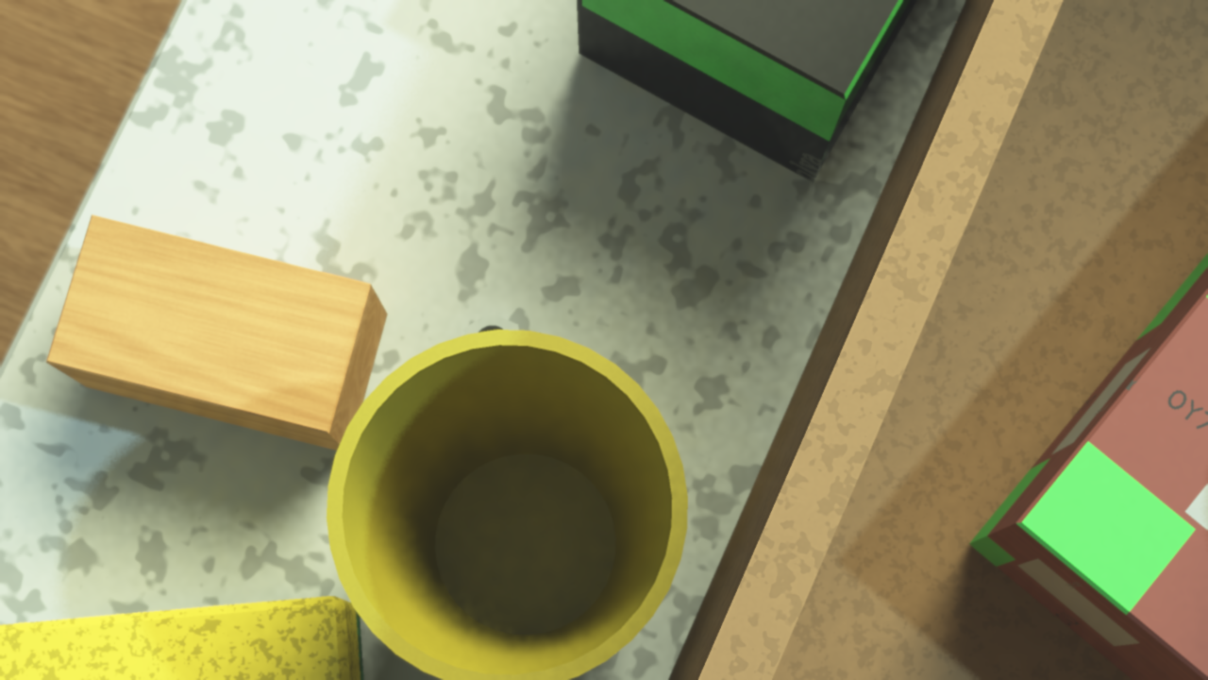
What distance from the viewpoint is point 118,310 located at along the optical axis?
1.433 feet

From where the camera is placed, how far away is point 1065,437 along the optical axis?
0.444 metres

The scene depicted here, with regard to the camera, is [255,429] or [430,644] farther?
[255,429]

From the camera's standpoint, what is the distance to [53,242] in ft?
4.548

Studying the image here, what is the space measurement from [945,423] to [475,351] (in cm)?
13.5

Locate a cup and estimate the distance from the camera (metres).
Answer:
(507, 508), 0.460 metres

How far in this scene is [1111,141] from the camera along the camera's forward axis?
47.7 centimetres

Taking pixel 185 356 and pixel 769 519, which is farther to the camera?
pixel 185 356

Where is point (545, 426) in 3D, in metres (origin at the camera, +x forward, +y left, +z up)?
(0.435, 0.013, -0.019)

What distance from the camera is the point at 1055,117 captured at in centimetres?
47.8

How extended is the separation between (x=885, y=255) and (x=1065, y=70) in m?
0.200

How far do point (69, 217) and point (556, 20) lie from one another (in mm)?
974

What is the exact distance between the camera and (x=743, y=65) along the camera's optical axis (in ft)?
1.400

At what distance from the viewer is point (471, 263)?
1.558ft

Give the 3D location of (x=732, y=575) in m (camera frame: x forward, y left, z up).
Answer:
(0.336, -0.022, -0.040)

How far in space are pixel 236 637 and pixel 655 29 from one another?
162mm

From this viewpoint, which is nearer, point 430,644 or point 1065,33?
point 430,644

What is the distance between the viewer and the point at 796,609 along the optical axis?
0.291 m
